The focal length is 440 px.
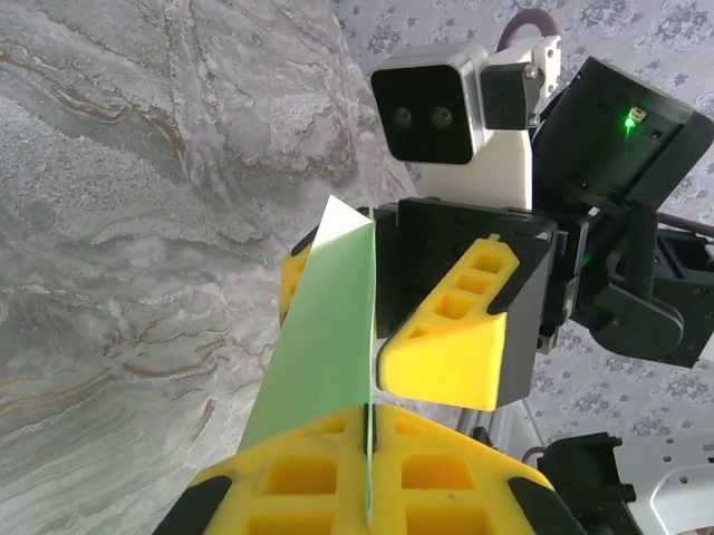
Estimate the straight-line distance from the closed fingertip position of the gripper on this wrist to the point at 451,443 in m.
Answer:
0.026

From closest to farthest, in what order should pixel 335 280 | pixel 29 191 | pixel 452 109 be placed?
pixel 335 280 → pixel 452 109 → pixel 29 191

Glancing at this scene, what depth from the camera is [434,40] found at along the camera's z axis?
60.6 centimetres

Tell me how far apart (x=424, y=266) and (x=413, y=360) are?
3.18 inches

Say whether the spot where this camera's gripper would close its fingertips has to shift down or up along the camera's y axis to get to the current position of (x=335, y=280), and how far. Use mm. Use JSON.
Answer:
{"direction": "up", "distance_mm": 32}

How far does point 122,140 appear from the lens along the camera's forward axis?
0.788 feet

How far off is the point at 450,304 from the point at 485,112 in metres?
0.079

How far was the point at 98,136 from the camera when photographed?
22.9 cm

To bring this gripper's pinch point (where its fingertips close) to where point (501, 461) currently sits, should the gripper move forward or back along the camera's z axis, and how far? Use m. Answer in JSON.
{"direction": "back", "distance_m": 0.027}

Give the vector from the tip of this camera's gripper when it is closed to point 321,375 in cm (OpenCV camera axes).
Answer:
(-1.1, -0.8, 1.6)

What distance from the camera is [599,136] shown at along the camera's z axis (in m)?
0.195

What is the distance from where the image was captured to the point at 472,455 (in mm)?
68

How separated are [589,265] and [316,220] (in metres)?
0.225

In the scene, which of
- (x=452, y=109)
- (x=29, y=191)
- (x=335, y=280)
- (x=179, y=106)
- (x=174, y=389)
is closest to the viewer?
(x=335, y=280)

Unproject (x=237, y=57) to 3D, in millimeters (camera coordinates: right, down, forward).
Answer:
(-104, -175, 361)

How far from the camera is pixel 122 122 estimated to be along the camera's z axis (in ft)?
0.801

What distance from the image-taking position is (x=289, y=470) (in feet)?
0.227

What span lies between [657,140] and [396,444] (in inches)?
7.50

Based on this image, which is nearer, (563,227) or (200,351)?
(563,227)

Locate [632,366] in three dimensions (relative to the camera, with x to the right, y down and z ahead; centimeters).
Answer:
(39.1, 14.2, 62.9)

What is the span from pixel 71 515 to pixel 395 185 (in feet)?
1.553

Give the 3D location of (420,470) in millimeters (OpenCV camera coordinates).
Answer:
(9, 32, 69)

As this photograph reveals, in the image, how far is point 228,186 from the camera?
0.300 m

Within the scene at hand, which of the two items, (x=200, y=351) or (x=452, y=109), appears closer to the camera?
(x=452, y=109)

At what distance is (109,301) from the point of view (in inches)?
8.07

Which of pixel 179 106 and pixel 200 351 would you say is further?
pixel 179 106

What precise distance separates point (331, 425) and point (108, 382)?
15.7cm
